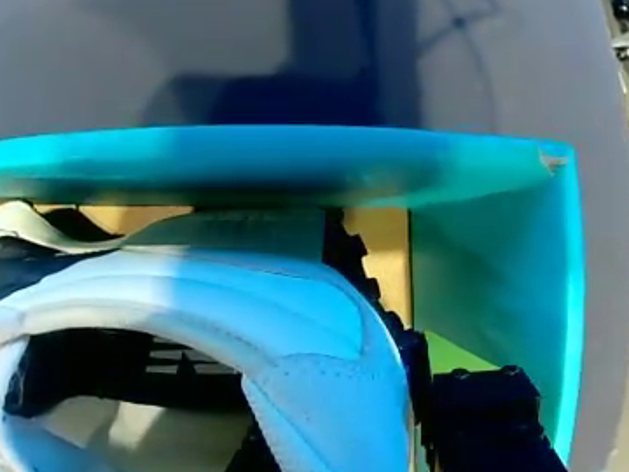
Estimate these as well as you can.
### Distance between point column 504, row 42 and point column 605, row 210 please
I need it in centimetres. Roughly is fine. Just the number.
17

### How far is point column 549, row 37 away from point column 324, row 79? I need it in centimetres. Roughly is fine. Just the number.
20

### Please tell me the depth of point column 605, row 210 as seen from the camera. I need it in centimetres. Roughly is fine. Just the number.
24

### Find the distance between point column 504, row 42 and the camera. I need it in centimetres. Roughly is fine. Just the number.
23

### farther from camera: point column 470, row 320 or point column 483, row 118?
point column 483, row 118

### Judge whether point column 628, row 240 lies more than 10 cm away from the camera. True or false?
True

### Guess how far point column 549, row 37 is from the lens. I need it in centimetres. Roughly is fine. Just the number.
23

